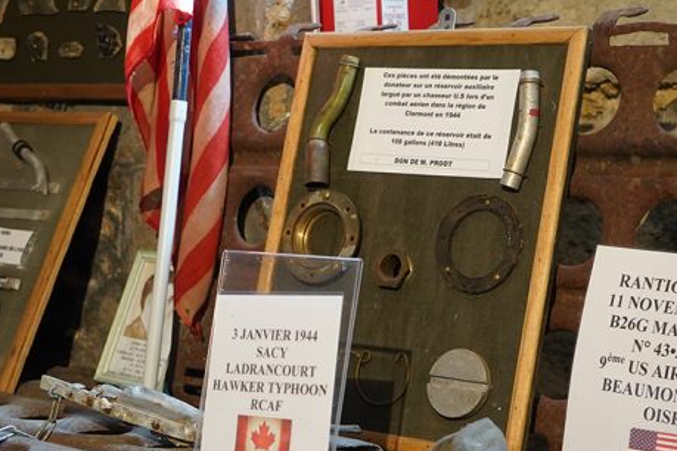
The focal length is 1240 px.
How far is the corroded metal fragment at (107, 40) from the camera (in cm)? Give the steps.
Endpoints: (108, 24), (108, 57)
Actual span ≈ 6.9 cm
Apparent span = 57 - 24 = 33 px
Depth = focal length × actual span / apparent span = 1240 × 6.9 / 33 = 259.3 cm
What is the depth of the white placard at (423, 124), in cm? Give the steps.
Endpoints: (356, 116), (512, 125)
Actual span ≈ 24.4 cm
Apparent span = √((512 - 356)² + (125 - 116)²) = 156 px
Depth = focal length × actual span / apparent span = 1240 × 24.4 / 156 = 193.9 cm
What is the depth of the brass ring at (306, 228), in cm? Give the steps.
Endpoints: (320, 189), (320, 284)
Actual span ≈ 15.2 cm
Apparent span = 284 - 189 = 95 px
Depth = focal length × actual span / apparent span = 1240 × 15.2 / 95 = 198.4 cm
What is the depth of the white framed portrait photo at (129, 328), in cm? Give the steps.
Endpoints: (153, 251), (115, 384)
Actual span ≈ 27.3 cm
Apparent span = √((153 - 115)² + (384 - 251)²) = 138 px
Depth = focal length × actual span / apparent span = 1240 × 27.3 / 138 = 245.3 cm
